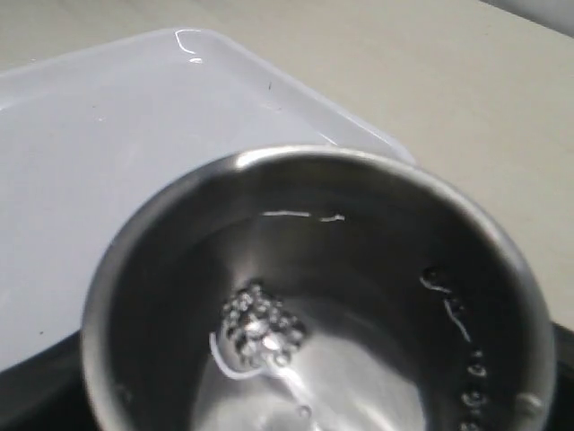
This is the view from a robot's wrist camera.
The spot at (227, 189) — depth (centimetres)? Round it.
9 cm
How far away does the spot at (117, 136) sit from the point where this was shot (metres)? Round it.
0.22 m
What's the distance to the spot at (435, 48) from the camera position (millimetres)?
341 mm
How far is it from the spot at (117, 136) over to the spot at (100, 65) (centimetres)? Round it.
7 cm
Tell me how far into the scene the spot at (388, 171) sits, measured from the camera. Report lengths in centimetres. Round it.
9 cm
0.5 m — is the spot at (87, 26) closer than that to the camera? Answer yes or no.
Yes
